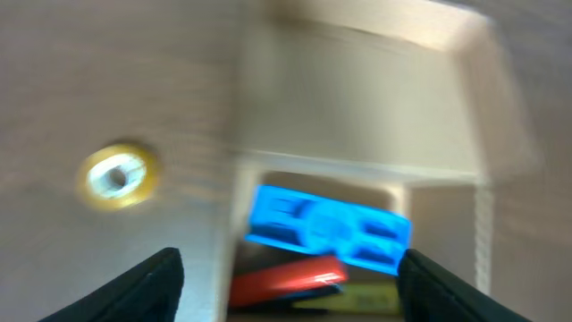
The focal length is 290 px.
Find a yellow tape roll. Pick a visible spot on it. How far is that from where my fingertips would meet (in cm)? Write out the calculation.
Where the fingertips would meet: at (285, 264), depth ≈ 9.5 cm
Yellow tape roll: at (118, 174), depth ≈ 26.4 cm
Forward = object depth - fingertip depth = 26.4 - 9.5 = 16.9 cm
Right of the fingertips ≈ -15.5 cm
Down from the fingertips ≈ -2.2 cm
Distance = √(forward² + right² + down²) = √(16.9² + (-15.5)² + (-2.2)²) = 23.0 cm
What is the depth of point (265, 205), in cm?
26.4
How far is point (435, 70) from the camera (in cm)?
25.1
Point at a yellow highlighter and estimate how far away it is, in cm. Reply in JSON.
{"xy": [364, 299], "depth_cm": 27.5}
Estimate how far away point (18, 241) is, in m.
0.245
